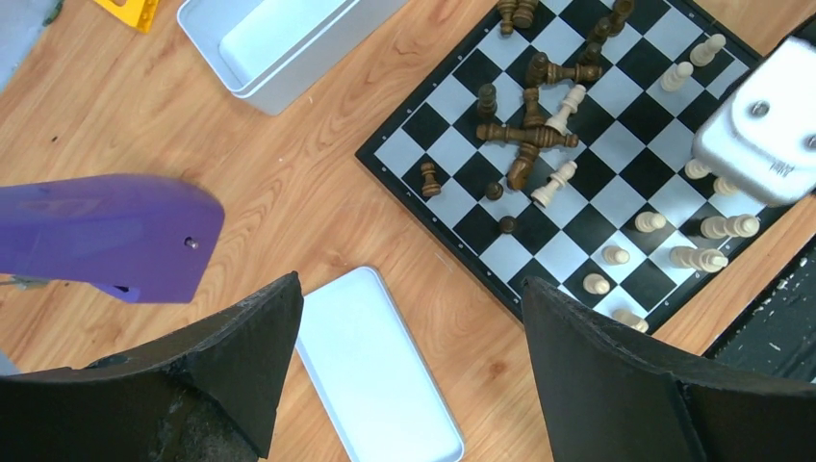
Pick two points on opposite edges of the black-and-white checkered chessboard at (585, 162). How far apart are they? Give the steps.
Physical size ≈ 27.9 cm
Edges: (474, 274), (722, 27)
Apparent size = sqrt((722 - 474)^2 + (274 - 27)^2) = 350 px
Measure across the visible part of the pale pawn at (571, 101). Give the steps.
Physical size ≈ 4.3 cm
Edges: (555, 129), (581, 84)
Apparent size = sqrt((581 - 555)^2 + (129 - 84)^2) = 52 px
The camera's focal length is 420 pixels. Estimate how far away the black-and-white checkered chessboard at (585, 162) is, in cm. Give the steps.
Distance = focal length * physical size / apparent size = 420 * 27.9 / 350 = 33.5 cm
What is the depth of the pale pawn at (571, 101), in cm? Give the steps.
Distance = focal length * physical size / apparent size = 420 * 4.3 / 52 = 34.7 cm
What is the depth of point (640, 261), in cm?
33.3
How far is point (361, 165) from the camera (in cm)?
38.9
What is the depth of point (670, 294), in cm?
32.9
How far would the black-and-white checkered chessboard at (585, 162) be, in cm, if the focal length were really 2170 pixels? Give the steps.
Distance = focal length * physical size / apparent size = 2170 * 27.9 / 350 = 173.0 cm
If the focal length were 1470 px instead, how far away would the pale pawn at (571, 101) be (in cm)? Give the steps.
Distance = focal length * physical size / apparent size = 1470 * 4.3 / 52 = 121.6 cm
